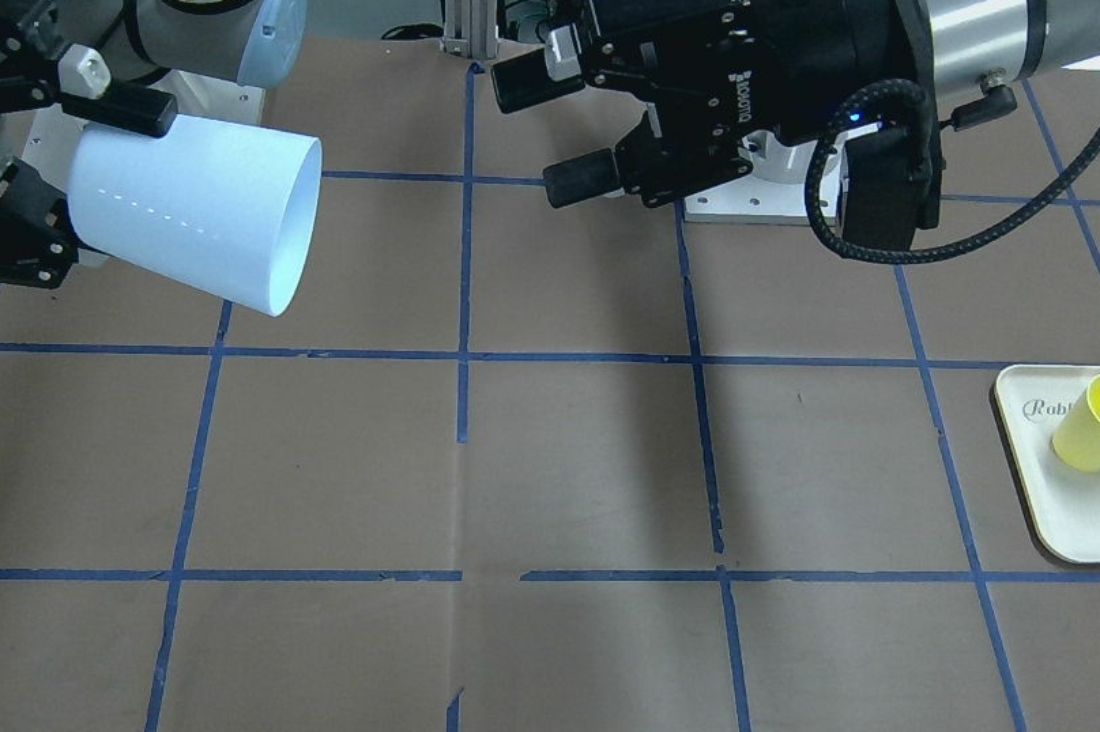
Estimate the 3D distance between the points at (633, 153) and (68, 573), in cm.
63.6
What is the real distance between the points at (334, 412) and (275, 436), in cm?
6.0
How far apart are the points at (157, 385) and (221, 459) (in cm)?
11.1
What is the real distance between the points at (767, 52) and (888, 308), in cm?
69.2
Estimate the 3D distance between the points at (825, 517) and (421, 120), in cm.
65.6
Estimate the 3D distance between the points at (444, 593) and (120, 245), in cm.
49.5
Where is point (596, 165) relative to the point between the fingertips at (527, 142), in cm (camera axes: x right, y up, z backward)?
3.5, 0.0, -3.7
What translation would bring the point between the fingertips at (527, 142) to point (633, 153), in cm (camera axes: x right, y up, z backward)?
5.4, 0.6, -3.7
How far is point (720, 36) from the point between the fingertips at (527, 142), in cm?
10.3
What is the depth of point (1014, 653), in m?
0.836
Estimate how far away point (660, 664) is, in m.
0.821
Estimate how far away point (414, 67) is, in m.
1.175
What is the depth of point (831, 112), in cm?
40.8
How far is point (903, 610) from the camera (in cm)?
85.8
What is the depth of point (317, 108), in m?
1.141
